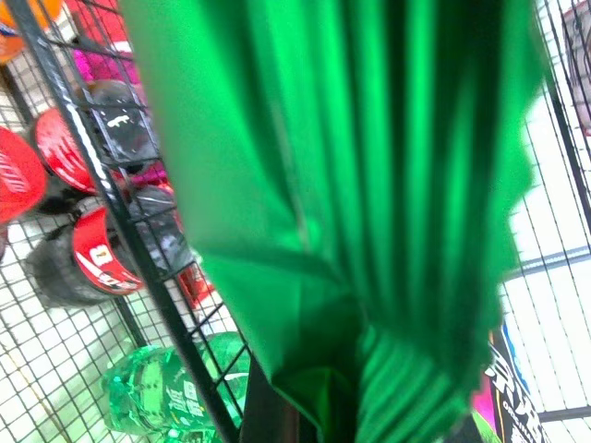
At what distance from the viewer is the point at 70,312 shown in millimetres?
280

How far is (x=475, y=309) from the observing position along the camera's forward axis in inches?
2.58

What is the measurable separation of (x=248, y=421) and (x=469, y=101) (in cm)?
7.0

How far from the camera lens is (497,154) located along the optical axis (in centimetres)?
6.3

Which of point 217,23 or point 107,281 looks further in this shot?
point 107,281

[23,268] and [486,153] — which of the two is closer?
[486,153]

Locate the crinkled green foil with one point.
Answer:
(351,167)

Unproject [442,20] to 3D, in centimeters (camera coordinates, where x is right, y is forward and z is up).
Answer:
(2.3, 5.6, 3.1)

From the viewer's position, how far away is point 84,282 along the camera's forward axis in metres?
0.225

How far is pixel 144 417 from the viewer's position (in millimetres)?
250

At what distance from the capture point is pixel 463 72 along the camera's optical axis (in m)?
0.063

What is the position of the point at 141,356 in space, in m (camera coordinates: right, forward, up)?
(-0.111, 0.263, -0.101)

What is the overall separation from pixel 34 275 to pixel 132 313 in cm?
10.7

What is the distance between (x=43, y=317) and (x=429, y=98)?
0.980ft

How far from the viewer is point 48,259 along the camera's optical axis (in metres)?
0.231

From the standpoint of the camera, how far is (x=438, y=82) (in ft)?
0.210

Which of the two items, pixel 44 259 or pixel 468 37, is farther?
pixel 44 259

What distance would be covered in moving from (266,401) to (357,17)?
0.213 feet
